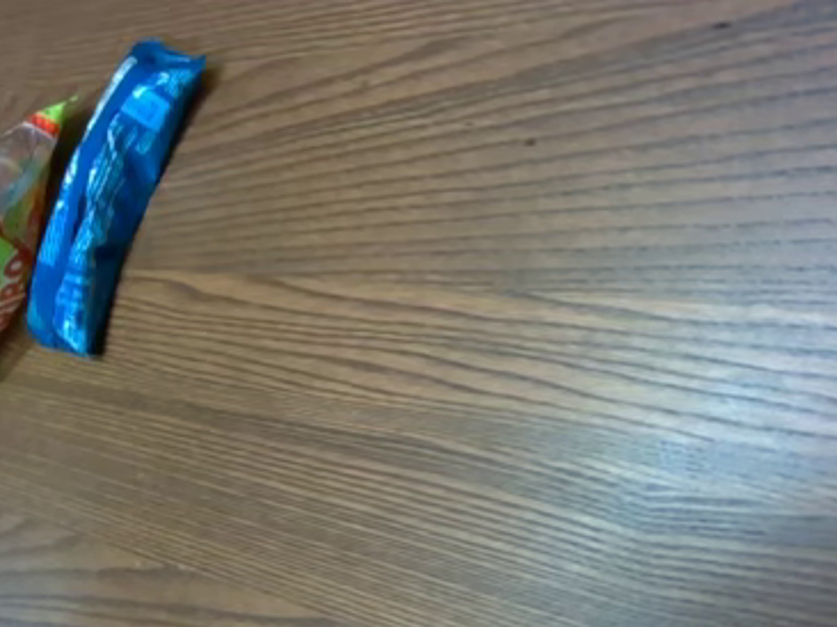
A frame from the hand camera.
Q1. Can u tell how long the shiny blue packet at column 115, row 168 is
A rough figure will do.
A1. 19 centimetres

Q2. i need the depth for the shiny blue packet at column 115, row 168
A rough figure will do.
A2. 42 centimetres

